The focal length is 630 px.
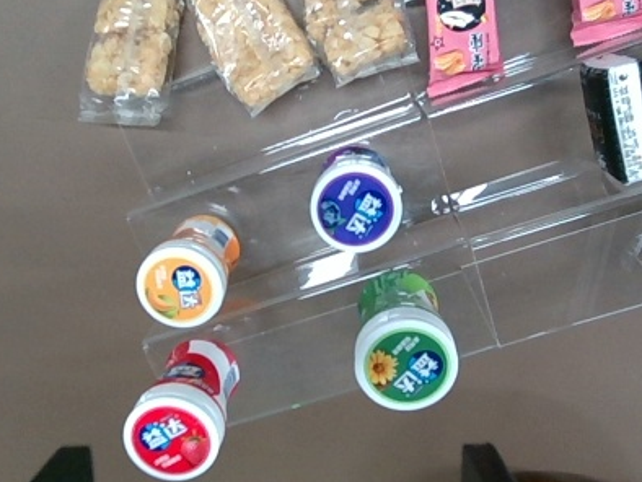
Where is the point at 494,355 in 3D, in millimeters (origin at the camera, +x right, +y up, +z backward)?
(161, -107, -583)

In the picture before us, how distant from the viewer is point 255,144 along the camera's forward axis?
0.535 meters

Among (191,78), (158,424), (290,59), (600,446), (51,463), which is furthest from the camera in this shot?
(600,446)

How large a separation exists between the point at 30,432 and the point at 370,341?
1.504ft

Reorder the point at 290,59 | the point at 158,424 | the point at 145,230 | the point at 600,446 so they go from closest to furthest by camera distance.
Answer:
1. the point at 158,424
2. the point at 290,59
3. the point at 145,230
4. the point at 600,446

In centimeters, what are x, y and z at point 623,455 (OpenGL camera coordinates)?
(29.3, -20.8, -60.6)

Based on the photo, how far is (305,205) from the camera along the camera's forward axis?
1.792 feet

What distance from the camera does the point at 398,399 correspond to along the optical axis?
34.0 centimetres

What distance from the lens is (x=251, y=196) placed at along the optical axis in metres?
0.548

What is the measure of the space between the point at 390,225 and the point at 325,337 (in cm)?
22.9

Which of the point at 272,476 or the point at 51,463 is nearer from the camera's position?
the point at 51,463

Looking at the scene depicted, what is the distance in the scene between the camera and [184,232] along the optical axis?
1.412 feet

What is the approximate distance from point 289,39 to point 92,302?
30.6 cm

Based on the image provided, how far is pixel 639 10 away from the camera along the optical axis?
0.437m

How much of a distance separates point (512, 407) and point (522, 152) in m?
0.245

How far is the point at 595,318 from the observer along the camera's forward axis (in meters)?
0.563

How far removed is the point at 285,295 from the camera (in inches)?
21.54

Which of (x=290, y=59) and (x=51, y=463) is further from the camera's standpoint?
(x=290, y=59)

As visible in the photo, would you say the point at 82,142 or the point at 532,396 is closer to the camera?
the point at 82,142

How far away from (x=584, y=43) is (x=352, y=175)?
218mm

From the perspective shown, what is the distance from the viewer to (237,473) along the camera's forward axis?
0.632 meters

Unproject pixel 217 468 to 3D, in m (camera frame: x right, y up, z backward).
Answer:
(-0.104, -0.228, -0.631)

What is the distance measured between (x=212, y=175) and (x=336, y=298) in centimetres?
15.6
